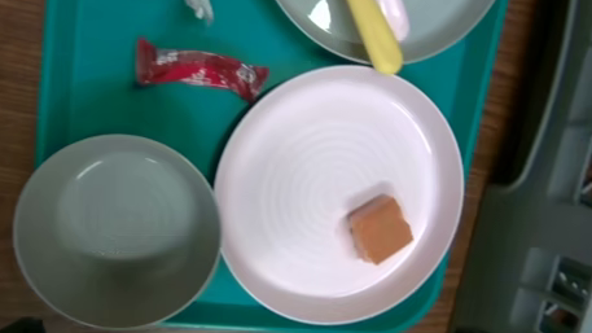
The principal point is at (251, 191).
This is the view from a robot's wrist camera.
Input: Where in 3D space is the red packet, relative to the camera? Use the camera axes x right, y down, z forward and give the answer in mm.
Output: -32, -81, 276
